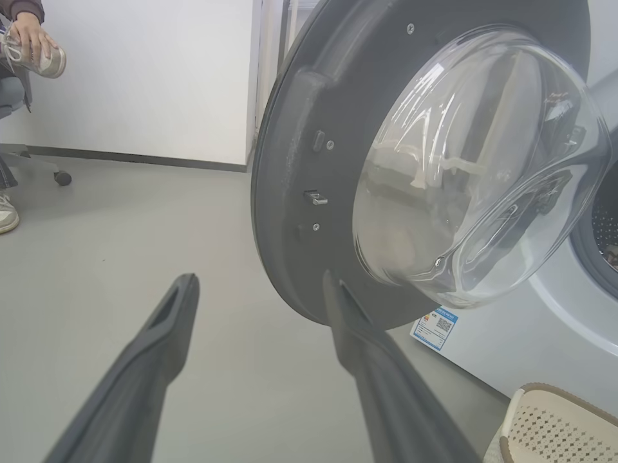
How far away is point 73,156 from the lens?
144.9 centimetres

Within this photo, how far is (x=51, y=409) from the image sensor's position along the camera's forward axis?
50.4 cm

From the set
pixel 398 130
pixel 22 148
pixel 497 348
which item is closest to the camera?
pixel 398 130

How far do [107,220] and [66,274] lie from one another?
0.32 meters

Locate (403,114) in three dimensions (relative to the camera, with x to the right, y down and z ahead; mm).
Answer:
(80, -100, 285)

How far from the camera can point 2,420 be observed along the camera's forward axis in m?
0.47

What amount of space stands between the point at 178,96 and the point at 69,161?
68.4 cm

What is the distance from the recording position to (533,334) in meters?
0.63

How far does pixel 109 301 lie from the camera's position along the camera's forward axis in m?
0.75

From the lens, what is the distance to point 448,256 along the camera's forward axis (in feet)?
1.11

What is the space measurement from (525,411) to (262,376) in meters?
0.50

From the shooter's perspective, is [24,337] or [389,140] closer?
[389,140]

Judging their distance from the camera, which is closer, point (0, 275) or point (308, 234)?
point (308, 234)

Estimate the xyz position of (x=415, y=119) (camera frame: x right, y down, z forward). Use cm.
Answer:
(9.0, -9.5, 28.5)

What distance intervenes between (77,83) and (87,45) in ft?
0.55

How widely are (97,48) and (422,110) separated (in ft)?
4.95

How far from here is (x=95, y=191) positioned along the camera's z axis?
4.168 feet

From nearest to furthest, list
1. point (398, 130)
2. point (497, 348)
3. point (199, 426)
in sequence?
point (398, 130)
point (199, 426)
point (497, 348)

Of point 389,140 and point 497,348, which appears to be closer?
point 389,140

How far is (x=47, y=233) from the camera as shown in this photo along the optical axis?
97.1cm

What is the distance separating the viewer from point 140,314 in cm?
72.7

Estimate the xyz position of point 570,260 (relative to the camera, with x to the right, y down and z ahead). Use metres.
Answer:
(0.436, 0.050, 0.564)

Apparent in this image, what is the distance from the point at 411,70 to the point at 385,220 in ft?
0.43
